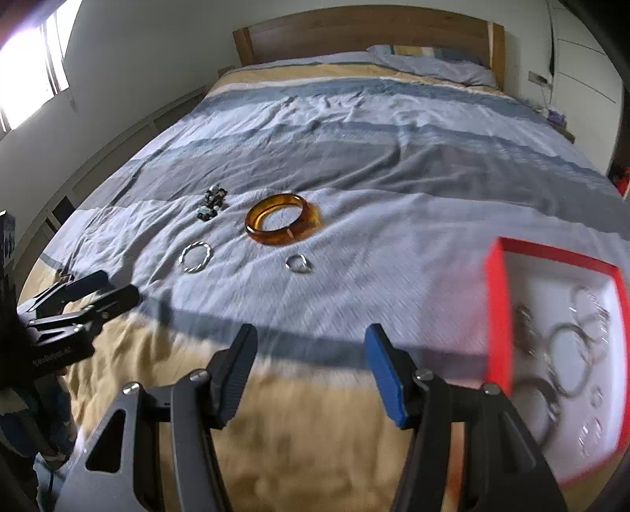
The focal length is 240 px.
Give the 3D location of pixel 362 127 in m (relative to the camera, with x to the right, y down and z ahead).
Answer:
(0.100, -0.268, 0.411)

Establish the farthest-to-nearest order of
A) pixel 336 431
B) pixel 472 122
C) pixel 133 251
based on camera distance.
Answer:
1. pixel 472 122
2. pixel 133 251
3. pixel 336 431

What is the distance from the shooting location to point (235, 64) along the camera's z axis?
1317mm

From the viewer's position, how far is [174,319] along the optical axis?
20.4 cm

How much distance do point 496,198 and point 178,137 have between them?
86.1 centimetres

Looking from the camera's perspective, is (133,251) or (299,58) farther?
(299,58)

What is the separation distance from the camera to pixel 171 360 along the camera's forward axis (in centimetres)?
17.6

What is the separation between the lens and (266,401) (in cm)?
14.6

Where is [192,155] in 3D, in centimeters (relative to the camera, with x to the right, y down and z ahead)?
(-27.7, -25.5, 47.1)

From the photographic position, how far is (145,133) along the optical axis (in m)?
1.153

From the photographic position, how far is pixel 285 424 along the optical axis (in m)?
0.134

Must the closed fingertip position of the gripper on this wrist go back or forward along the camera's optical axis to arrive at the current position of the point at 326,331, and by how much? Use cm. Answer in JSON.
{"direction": "forward", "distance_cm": 4.7}

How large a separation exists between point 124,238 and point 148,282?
0.145 m

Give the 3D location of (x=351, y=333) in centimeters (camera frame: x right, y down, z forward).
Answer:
(2.9, 5.1, 17.3)

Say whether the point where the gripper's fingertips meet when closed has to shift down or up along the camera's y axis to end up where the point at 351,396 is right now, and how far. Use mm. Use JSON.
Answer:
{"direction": "down", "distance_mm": 51}

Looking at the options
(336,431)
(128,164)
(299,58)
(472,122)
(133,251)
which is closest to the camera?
(336,431)

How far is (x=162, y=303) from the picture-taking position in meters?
0.218

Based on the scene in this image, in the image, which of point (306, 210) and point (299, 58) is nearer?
point (306, 210)

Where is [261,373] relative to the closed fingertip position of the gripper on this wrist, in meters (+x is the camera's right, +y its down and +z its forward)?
(-0.038, 0.042, 0.032)

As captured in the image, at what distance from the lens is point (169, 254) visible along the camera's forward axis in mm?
261

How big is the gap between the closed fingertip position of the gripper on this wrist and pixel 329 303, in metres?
0.064

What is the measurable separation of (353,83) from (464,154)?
691mm

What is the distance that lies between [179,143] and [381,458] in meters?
0.793

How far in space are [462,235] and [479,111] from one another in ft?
1.938

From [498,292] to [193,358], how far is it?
24.7 cm

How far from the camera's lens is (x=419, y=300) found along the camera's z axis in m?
0.179

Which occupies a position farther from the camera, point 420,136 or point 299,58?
point 299,58
